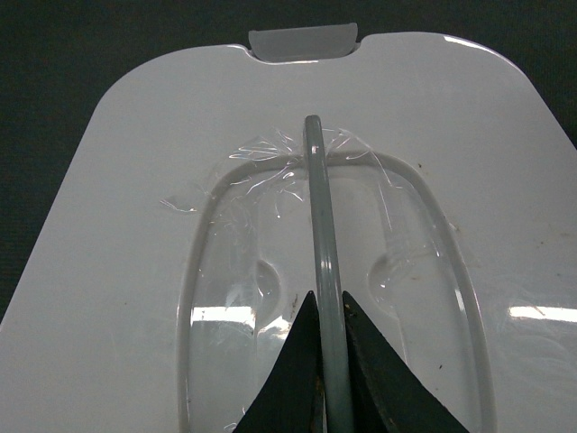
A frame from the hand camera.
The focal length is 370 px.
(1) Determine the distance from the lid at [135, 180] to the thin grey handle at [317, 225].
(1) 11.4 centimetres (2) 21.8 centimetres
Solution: (1)
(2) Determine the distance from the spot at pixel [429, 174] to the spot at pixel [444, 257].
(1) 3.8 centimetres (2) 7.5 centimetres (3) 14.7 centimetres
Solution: (1)
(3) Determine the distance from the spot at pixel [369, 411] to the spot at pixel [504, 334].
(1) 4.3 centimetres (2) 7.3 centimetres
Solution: (2)
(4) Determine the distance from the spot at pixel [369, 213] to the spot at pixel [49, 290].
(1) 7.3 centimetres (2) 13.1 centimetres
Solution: (2)
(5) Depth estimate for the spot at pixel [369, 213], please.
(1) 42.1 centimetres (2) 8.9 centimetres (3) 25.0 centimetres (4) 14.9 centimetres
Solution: (4)
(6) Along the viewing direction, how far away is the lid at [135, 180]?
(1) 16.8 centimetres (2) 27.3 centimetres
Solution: (1)
